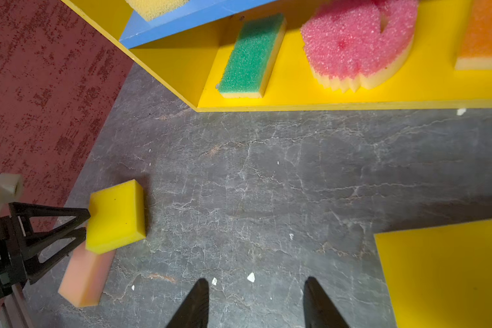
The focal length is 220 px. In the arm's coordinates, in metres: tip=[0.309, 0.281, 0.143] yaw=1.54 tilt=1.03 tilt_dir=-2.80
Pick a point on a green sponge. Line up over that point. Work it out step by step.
Green sponge: at (259, 40)
Where the gripper would land: (324, 284)
Gap right in the image: about -0.033 m
Gap up in the image: about 0.279 m
Image right, in the arm's axes = (cos(yaw), sin(yaw)) = (cos(1.54), sin(1.54)) = (0.031, 1.000)
Image up, in the arm's axes = (-sin(yaw), cos(yaw)) = (-1.000, 0.031)
Move = gap right * image right + gap up * image up = -0.033 * (0.031, 1.000) + 0.279 * (-1.000, 0.031) = (-0.280, -0.024) m
Goal = tip + move = (0.309, 0.281) + (-0.280, -0.024) = (0.029, 0.257) m
Distance to move = sqrt((-0.280)^2 + (-0.024)^2) = 0.281 m
Already lined up (within 0.02 m)? 0.281 >= 0.02, so no
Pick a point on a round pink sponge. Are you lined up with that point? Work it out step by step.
Round pink sponge: at (357, 35)
Where the gripper would land: (324, 284)
Gap right in the image: about 0.075 m
Gap up in the image: about 0.195 m
Image right, in the arm's axes = (cos(yaw), sin(yaw)) = (cos(1.54), sin(1.54)) = (0.031, 1.000)
Image up, in the arm's axes = (-sin(yaw), cos(yaw)) = (-1.000, 0.031)
Move = gap right * image right + gap up * image up = 0.075 * (0.031, 1.000) + 0.195 * (-1.000, 0.031) = (-0.193, 0.081) m
Goal = tip + move = (0.309, 0.281) + (-0.193, 0.081) = (0.116, 0.362) m
Distance to move = sqrt((-0.193)^2 + 0.081^2) = 0.209 m
Lined up (within 0.02 m)? 0.209 >= 0.02, so no
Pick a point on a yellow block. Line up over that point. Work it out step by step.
Yellow block: at (116, 223)
Where the gripper would land: (324, 284)
Gap right in the image: about -0.270 m
Gap up in the image: about 0.074 m
Image right, in the arm's axes = (cos(yaw), sin(yaw)) = (cos(1.54), sin(1.54)) = (0.031, 1.000)
Image up, in the arm's axes = (-sin(yaw), cos(yaw)) = (-1.000, 0.031)
Move = gap right * image right + gap up * image up = -0.270 * (0.031, 1.000) + 0.074 * (-1.000, 0.031) = (-0.082, -0.268) m
Goal = tip + move = (0.309, 0.281) + (-0.082, -0.268) = (0.227, 0.013) m
Distance to move = sqrt((-0.082)^2 + (-0.268)^2) = 0.280 m
Already lined up (within 0.02 m)? 0.280 >= 0.02, so no
